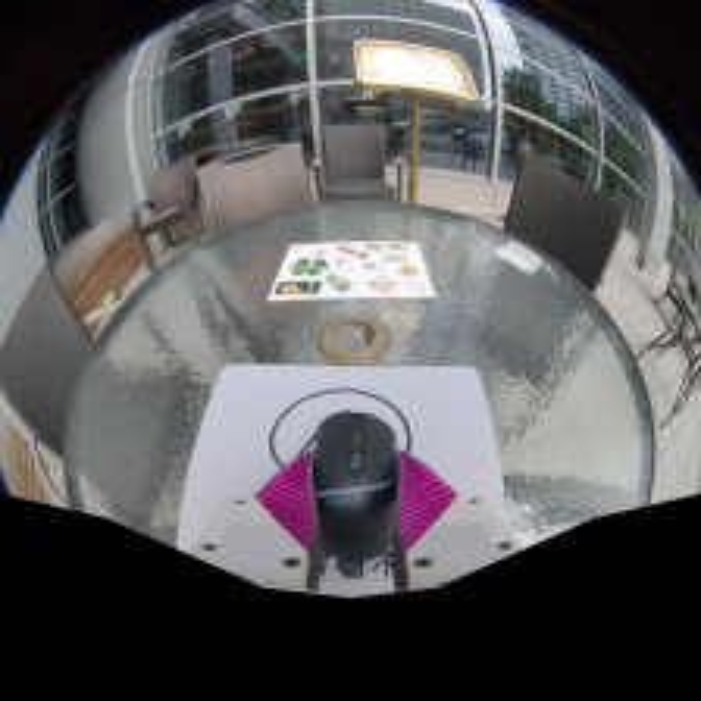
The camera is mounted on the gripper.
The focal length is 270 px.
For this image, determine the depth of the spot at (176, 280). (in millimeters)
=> 409 millimeters
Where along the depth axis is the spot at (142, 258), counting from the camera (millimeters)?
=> 2225 millimeters
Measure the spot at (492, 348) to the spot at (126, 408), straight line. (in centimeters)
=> 43.5 centimeters
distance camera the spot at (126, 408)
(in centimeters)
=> 23.6 centimeters
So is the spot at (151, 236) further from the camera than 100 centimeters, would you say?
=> yes
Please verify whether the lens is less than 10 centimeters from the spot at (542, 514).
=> no
